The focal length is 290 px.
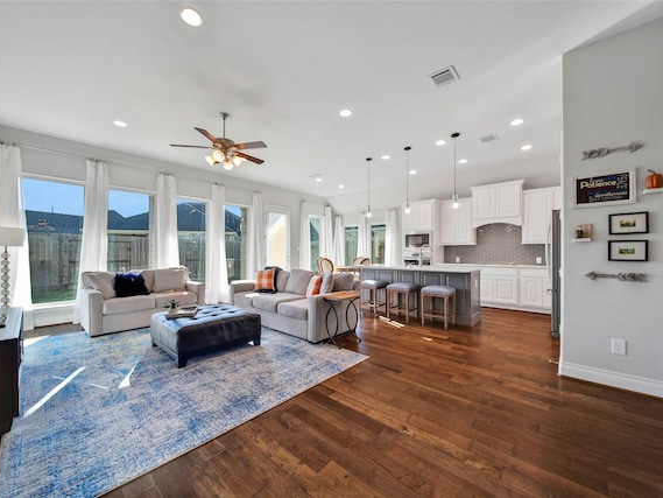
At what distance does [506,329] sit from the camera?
167 inches

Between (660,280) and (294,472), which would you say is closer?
(294,472)

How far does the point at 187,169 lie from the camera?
591 centimetres

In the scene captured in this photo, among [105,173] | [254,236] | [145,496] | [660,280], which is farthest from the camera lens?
[254,236]

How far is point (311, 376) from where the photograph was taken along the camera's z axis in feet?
8.86

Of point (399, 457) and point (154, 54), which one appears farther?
point (154, 54)

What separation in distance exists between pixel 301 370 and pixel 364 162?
4.30 meters

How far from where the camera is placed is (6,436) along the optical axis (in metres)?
1.80

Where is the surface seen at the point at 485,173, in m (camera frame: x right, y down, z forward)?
(3.38, -1.66, 6.33)

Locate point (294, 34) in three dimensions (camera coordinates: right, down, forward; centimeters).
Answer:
(-31, -176, 234)

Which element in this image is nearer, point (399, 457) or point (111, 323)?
point (399, 457)

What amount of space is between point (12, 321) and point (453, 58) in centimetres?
450

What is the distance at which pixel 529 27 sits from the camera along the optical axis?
90.9 inches

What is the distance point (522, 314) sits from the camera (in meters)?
5.24

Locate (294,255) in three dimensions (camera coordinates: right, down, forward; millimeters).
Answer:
(-1082, 208, 8195)

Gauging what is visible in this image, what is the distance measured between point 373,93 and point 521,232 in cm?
448

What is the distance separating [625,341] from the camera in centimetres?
246

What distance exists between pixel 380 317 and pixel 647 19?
14.3 feet

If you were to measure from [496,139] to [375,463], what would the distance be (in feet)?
15.8

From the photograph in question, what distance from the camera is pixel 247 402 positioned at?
2224 mm

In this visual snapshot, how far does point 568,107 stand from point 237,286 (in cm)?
476

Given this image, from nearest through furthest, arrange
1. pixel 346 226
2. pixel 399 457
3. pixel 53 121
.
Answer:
pixel 399 457 → pixel 53 121 → pixel 346 226

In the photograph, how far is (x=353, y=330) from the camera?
4.07 m
